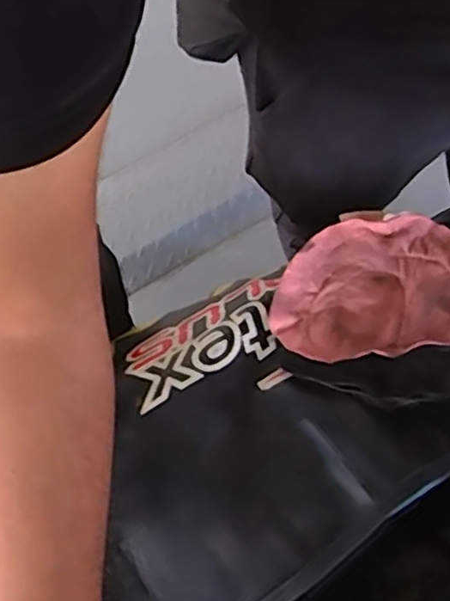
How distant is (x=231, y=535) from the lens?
1.435 feet

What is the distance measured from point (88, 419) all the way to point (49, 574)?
66 millimetres

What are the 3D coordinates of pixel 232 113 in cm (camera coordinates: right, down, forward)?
(1.6, -40.0, 145.3)

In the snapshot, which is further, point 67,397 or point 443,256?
point 443,256

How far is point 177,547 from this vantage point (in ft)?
1.447

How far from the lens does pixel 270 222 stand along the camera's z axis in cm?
140.3

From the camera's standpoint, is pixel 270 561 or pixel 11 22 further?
pixel 270 561

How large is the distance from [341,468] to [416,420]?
6.2 centimetres

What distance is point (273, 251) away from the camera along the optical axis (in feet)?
4.563

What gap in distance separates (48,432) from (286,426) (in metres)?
0.234

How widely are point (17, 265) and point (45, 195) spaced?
28 mm

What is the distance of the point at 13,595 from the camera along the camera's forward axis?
0.276 m

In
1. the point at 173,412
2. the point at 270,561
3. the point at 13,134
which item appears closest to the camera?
the point at 13,134

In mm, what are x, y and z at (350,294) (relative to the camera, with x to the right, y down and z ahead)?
(98, -5, 525)

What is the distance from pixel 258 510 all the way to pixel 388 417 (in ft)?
0.355

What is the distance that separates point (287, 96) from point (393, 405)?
26.4 cm

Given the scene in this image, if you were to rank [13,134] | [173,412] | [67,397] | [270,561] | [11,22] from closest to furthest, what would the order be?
[11,22] < [13,134] < [67,397] < [270,561] < [173,412]

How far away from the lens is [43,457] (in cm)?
27.4

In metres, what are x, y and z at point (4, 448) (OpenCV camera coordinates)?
(-0.085, 0.057, 0.268)

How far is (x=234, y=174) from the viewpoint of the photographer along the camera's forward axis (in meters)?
1.451

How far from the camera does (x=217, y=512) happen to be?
44.7 centimetres

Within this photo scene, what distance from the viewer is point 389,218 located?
0.540 meters

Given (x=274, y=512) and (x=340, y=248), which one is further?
(x=340, y=248)
